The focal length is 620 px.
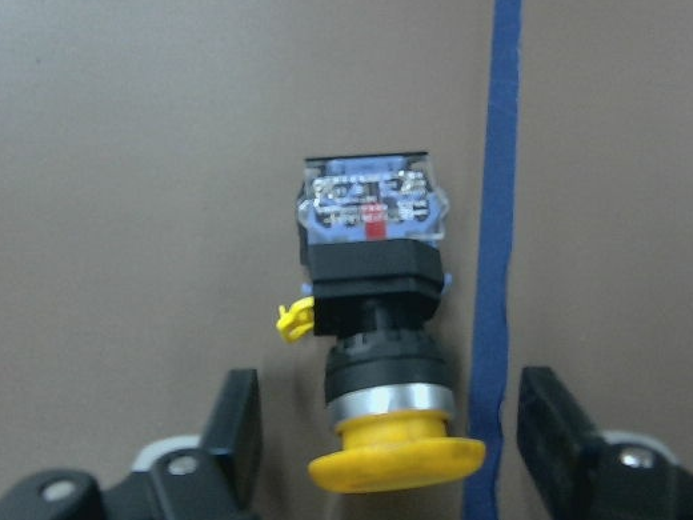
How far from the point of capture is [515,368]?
167 millimetres

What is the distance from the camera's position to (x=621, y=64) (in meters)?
0.21

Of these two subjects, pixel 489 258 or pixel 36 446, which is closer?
pixel 36 446

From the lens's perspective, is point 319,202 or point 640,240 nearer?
point 319,202

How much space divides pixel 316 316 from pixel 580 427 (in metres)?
0.06

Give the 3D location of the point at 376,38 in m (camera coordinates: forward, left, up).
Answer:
(0.208, -0.010, 0.075)

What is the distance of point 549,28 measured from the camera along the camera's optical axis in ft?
0.70

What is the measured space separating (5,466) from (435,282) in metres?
0.11

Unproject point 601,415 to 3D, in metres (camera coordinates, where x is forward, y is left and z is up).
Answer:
(0.163, -0.066, -0.040)

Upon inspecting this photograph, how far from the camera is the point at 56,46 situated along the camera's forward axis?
20.0cm

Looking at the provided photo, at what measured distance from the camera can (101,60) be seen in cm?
19.9

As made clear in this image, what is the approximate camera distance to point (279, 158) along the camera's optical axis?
0.618 ft

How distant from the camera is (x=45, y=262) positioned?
0.564 feet

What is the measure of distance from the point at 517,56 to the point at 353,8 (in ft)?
0.19

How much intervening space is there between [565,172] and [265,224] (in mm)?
93

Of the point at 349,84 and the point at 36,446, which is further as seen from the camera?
the point at 349,84

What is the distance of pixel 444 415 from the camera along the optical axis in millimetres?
135

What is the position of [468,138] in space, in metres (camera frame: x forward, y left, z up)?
(0.194, -0.038, 0.038)

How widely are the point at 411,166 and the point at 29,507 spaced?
0.360ft

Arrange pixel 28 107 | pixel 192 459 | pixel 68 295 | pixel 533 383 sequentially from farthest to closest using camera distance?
pixel 28 107 > pixel 68 295 > pixel 533 383 > pixel 192 459

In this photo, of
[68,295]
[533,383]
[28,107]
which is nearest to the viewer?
[533,383]

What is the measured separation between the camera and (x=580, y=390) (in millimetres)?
165

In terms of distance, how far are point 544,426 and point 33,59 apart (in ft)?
0.61
